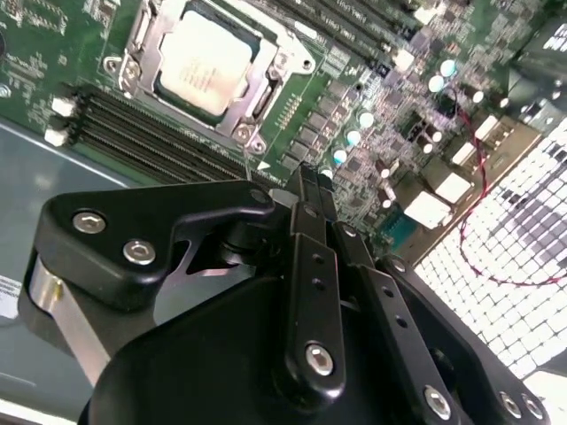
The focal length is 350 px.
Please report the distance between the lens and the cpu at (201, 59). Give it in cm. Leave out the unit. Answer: 18.6
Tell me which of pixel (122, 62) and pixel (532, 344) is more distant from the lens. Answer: pixel (122, 62)
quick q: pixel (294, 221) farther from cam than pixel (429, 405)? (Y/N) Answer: Y
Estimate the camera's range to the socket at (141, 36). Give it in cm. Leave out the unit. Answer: 18.3
